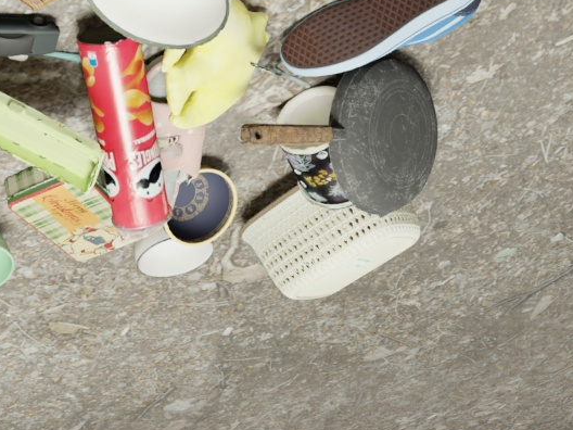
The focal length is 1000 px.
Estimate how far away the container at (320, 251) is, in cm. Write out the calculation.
Opposite edges: (282, 294), (415, 213)
Actual size across the view ≈ 22.5 cm
Apparent size = sqrt((415 - 282)^2 + (294 - 213)^2) = 156 px
Depth = focal length * actual size / apparent size = 1000 * 22.5 / 156 = 144.2 cm
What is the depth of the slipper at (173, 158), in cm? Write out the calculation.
Opposite edges: (166, 54), (128, 240)
Actual size across the view ≈ 23.3 cm
Apparent size = sqrt((166 - 128)^2 + (240 - 54)^2) = 190 px
Depth = focal length * actual size / apparent size = 1000 * 23.3 / 190 = 122.6 cm
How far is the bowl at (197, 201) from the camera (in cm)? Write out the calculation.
Opposite edges: (218, 169), (189, 243)
Actual size across the view ≈ 10.9 cm
Apparent size = sqrt((218 - 189)^2 + (243 - 169)^2) = 79 px
Depth = focal length * actual size / apparent size = 1000 * 10.9 / 79 = 138.0 cm
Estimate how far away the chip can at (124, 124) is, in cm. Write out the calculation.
Opposite edges: (98, 19), (136, 232)
Actual size across the view ≈ 24.1 cm
Apparent size = sqrt((136 - 98)^2 + (232 - 19)^2) = 216 px
Depth = focal length * actual size / apparent size = 1000 * 24.1 / 216 = 111.6 cm
